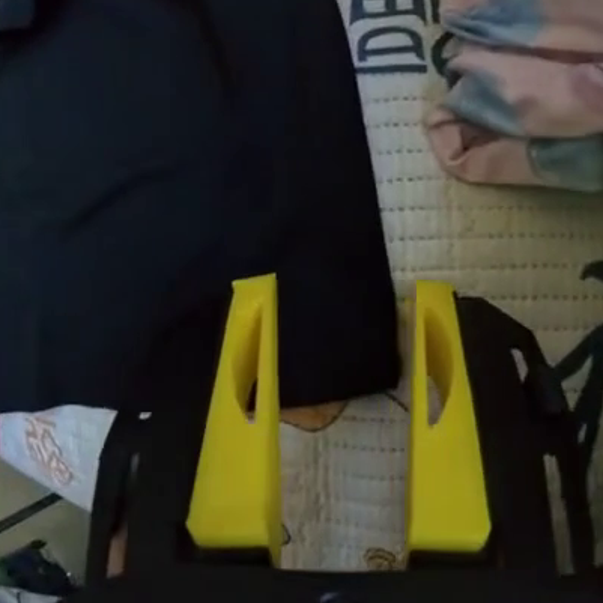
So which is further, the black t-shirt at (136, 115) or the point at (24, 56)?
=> The point at (24, 56).
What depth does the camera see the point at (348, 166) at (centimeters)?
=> 18.7 centimeters.
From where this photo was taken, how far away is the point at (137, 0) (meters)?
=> 0.224 meters.
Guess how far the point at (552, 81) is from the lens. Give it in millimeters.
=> 112 millimeters.
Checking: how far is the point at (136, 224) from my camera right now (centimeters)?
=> 22.9 centimeters.
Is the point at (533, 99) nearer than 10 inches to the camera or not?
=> Yes.
